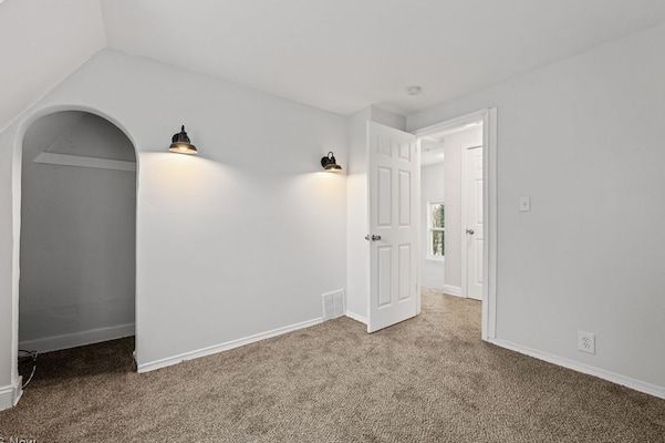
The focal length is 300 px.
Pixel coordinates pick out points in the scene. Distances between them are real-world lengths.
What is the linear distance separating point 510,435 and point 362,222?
2.15 metres

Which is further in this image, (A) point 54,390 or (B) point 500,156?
(B) point 500,156

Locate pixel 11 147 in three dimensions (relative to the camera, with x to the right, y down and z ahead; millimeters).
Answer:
(-1934, -443, 1782)

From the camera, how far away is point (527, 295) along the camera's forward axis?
2.53 m

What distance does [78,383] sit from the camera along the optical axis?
2013 mm

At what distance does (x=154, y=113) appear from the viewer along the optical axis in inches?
89.7

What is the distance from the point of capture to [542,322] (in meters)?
2.44

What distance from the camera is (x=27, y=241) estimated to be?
250 centimetres

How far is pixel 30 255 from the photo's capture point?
8.24 feet

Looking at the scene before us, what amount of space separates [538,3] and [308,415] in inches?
106

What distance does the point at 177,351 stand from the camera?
2.35 m

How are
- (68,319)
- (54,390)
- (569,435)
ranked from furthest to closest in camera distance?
(68,319) → (54,390) → (569,435)

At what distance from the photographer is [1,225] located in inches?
69.5

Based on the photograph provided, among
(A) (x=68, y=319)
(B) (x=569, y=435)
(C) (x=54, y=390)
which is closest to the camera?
(B) (x=569, y=435)

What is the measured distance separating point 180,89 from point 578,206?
320 centimetres

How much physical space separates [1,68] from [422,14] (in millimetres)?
2249

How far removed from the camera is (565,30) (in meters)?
1.98

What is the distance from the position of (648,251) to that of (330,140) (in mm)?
2729

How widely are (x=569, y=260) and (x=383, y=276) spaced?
1.50m

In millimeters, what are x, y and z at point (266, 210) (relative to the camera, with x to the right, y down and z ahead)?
(-635, -100, 2854)

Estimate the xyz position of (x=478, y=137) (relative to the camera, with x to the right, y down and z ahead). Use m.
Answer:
(2.02, -1.16, 4.19)

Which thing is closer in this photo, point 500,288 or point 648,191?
point 648,191

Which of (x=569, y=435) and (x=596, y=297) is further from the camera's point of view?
(x=596, y=297)
